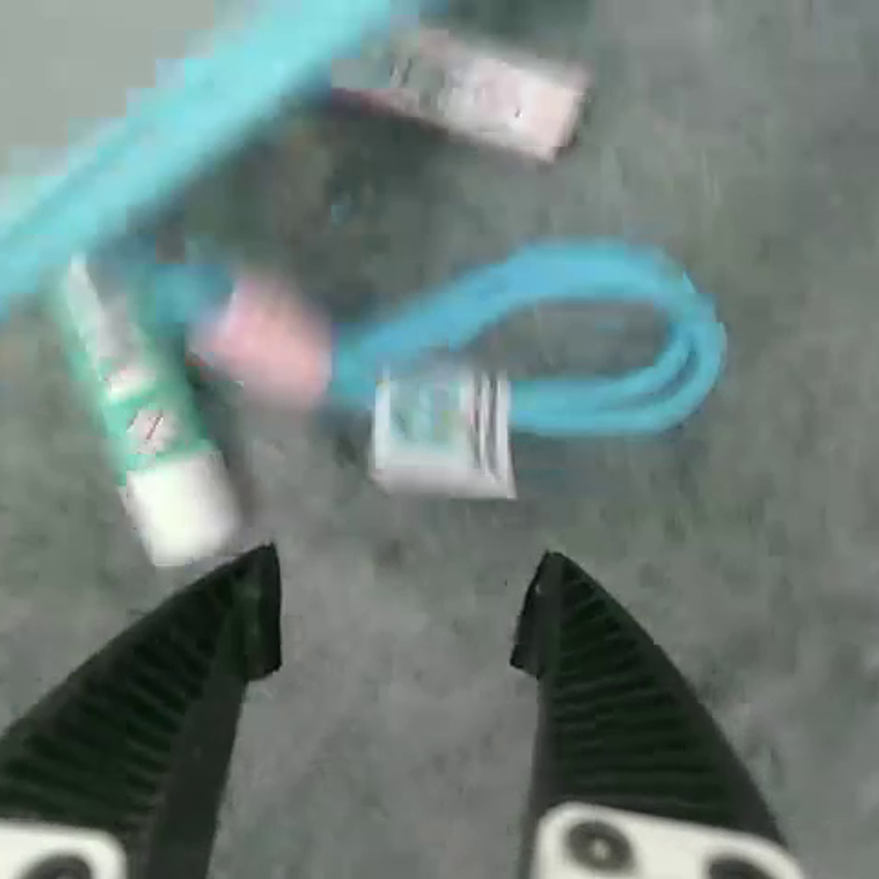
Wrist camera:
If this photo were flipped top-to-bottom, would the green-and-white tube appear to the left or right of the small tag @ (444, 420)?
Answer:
left
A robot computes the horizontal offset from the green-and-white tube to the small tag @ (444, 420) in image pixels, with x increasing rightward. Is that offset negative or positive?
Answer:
positive
